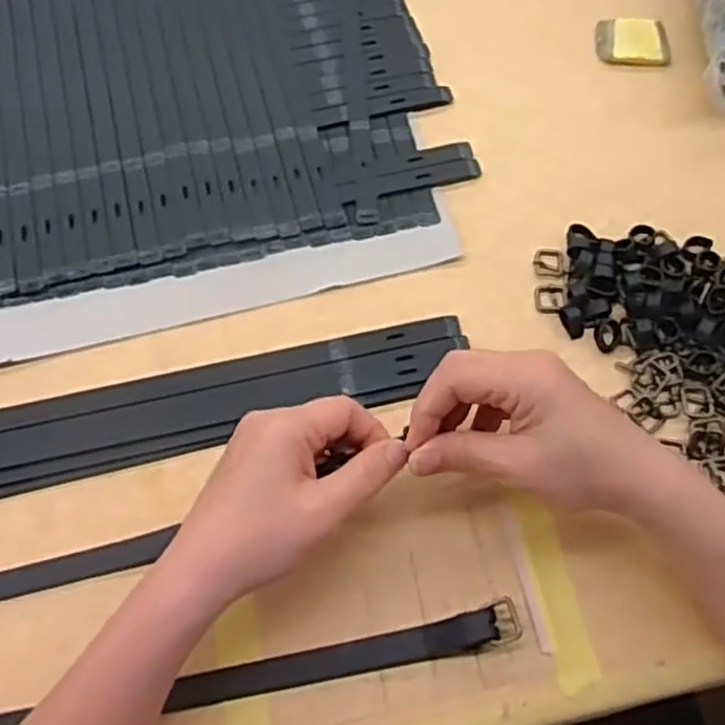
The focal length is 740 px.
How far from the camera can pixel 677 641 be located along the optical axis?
419mm

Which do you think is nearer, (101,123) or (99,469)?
(99,469)

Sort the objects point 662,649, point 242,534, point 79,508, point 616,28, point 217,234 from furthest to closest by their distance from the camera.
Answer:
1. point 616,28
2. point 217,234
3. point 79,508
4. point 662,649
5. point 242,534

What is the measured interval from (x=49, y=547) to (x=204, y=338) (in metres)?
0.149

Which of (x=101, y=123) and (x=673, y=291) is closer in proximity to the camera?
(x=673, y=291)

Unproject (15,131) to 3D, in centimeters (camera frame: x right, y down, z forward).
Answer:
(-25.3, -17.3, 55.1)

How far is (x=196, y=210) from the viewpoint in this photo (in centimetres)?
52.4

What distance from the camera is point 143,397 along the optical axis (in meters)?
0.494

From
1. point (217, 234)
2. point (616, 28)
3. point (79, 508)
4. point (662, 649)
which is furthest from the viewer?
point (616, 28)

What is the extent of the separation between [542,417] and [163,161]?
13.28 inches

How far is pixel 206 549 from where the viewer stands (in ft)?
1.213

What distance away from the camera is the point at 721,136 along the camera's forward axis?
1.767 ft

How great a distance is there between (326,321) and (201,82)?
22.3 cm

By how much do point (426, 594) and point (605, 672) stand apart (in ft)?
0.347

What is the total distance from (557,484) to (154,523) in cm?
23.8

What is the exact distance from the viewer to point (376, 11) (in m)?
0.589

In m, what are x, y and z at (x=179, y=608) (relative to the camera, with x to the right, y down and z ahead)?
(-0.083, 0.111, 0.369)

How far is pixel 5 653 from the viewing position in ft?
1.459

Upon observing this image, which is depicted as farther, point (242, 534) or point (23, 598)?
point (23, 598)

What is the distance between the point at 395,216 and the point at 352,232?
3.3 cm

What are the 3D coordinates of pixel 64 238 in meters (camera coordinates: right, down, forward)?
(-0.202, -0.089, 0.520)

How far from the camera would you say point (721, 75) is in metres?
0.511

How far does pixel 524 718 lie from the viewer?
41.0cm
